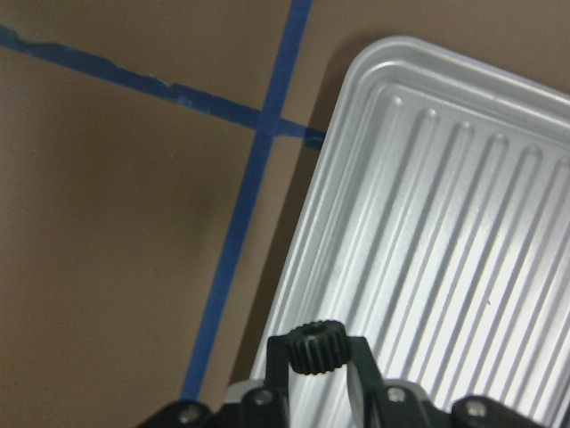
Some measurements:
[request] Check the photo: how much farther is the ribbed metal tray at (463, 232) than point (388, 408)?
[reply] 0.121 m.
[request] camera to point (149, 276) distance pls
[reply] 0.222 m.
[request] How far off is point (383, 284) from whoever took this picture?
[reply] 0.227 m.
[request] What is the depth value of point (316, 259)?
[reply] 0.223 m.
